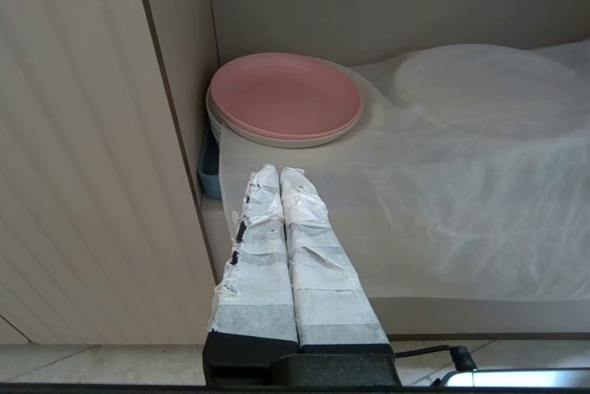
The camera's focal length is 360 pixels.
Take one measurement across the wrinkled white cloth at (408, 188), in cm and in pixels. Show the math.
True size ≈ 37.3 cm
Endpoints: (408, 53), (408, 296)
Size in the image = 296 - 53 = 243 px
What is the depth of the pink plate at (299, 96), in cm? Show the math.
True size ≈ 19.3 cm
Endpoints: (211, 96), (359, 96)
Size in the image = 359 - 211 = 148 px
Distance = focal length × true size / size in the image = 360 × 19.3 / 148 = 46.9 cm
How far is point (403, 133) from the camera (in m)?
0.433
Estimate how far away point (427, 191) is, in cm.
40.9
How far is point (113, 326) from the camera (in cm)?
60.9
